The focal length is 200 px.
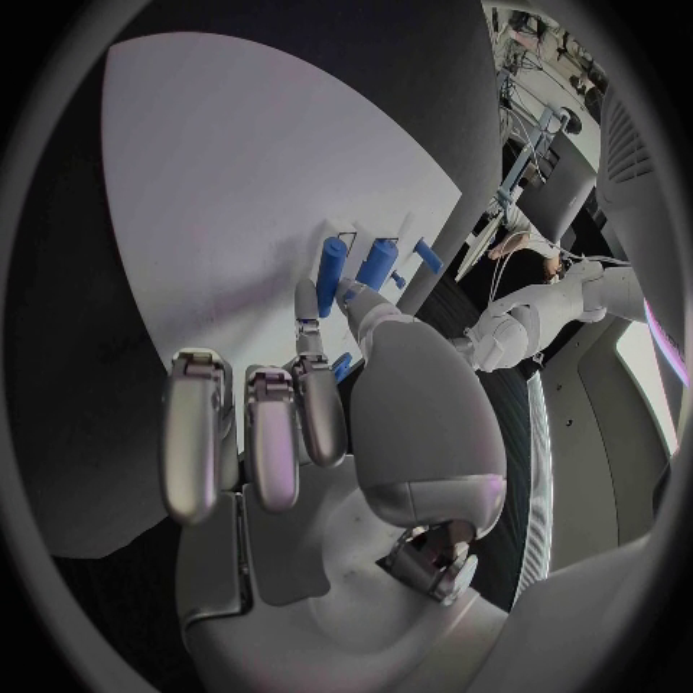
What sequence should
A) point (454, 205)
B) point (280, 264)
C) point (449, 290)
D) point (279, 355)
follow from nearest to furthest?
point (280, 264), point (279, 355), point (454, 205), point (449, 290)

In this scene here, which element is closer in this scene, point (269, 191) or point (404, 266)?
point (269, 191)

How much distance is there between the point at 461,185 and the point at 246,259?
1.092ft

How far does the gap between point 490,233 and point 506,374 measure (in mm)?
1143

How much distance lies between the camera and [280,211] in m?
0.090

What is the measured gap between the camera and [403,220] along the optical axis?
18.3 cm

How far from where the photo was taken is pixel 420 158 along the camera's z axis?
13.3cm

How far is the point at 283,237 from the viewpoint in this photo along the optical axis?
0.103m

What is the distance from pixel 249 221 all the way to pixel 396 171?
0.118m

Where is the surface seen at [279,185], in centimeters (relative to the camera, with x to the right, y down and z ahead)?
(-3.0, -6.2, 8.0)

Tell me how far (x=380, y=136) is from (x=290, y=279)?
100 mm

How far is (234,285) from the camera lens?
0.098 m

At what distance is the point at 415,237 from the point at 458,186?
12.3cm

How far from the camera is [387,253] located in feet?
0.466

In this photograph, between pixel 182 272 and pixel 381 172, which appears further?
pixel 381 172

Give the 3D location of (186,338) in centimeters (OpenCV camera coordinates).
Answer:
(-9.0, -0.3, 9.2)

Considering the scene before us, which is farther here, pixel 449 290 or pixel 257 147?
pixel 449 290

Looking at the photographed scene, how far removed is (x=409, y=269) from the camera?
1.004ft

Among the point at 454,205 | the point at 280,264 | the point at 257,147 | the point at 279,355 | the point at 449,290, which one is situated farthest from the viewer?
the point at 449,290

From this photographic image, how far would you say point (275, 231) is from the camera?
0.096 meters

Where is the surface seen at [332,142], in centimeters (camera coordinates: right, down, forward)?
(-0.5, -8.6, 8.1)

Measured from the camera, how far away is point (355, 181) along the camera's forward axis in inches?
4.34

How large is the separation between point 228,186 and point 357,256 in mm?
101
